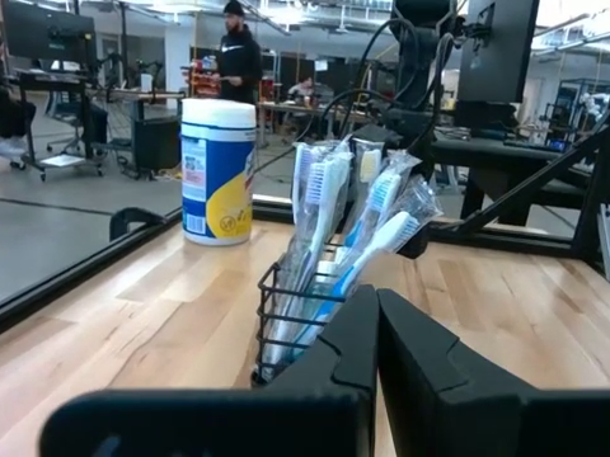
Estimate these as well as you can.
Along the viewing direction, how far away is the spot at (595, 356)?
19.6 inches

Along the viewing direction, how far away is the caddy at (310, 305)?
15.2 inches

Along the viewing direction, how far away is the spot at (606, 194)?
30.2 inches

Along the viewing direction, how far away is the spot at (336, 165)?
13.7 inches

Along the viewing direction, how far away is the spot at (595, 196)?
30.5 inches

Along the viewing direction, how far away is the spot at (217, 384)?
16.6 inches

